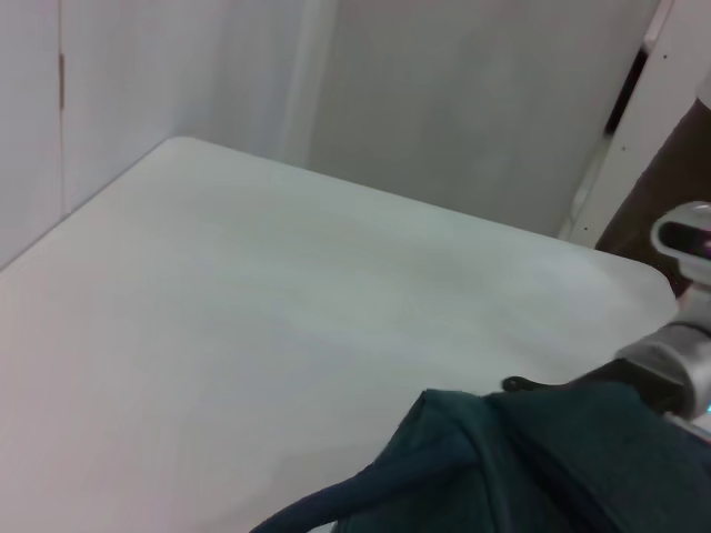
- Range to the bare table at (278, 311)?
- Depth: 55.6 centimeters.
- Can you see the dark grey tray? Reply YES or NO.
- NO.
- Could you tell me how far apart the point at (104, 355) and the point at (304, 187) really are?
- It's about 33.6 centimeters.
